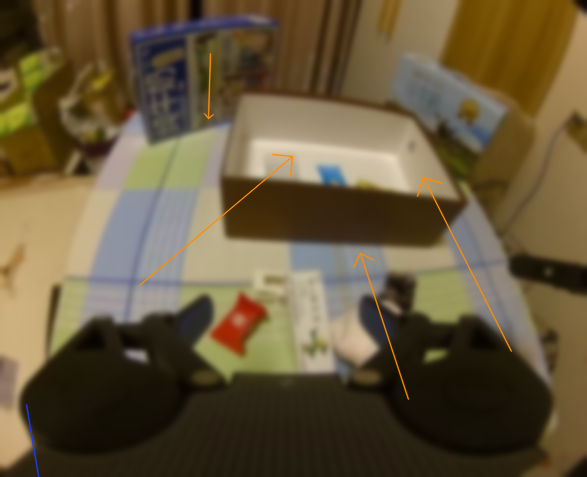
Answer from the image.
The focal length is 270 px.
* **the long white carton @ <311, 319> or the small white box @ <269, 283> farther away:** The small white box
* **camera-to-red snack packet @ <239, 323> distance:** 12in
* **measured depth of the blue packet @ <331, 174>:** 19in
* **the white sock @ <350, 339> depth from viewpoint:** 11in
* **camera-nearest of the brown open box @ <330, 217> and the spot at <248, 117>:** The brown open box @ <330, 217>
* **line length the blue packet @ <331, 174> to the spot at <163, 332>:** 18in
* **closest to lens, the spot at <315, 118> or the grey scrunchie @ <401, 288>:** The grey scrunchie @ <401, 288>
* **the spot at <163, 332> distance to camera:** 3in
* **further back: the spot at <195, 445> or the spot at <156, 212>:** The spot at <156, 212>
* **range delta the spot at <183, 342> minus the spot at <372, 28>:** -32in
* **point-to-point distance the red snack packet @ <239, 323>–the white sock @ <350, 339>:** 5in
